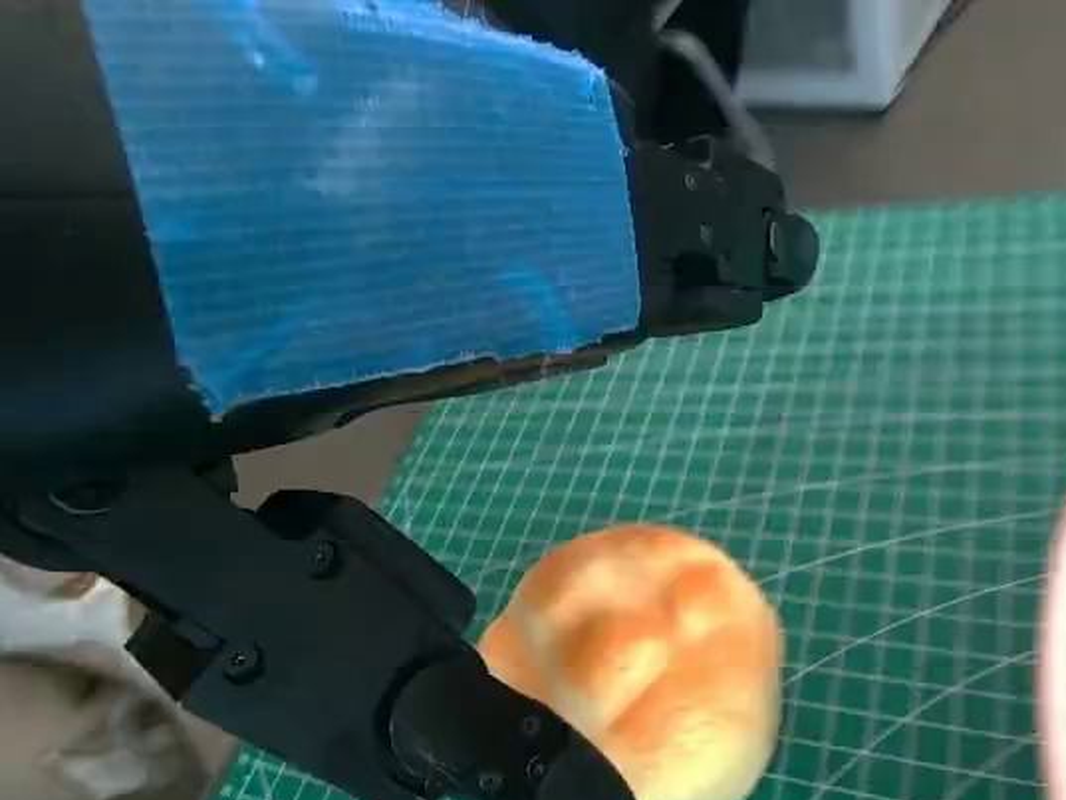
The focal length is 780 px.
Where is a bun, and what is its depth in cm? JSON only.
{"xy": [648, 669], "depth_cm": 16.9}
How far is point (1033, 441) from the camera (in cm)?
23.0
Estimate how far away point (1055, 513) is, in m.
0.215
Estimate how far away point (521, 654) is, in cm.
18.4
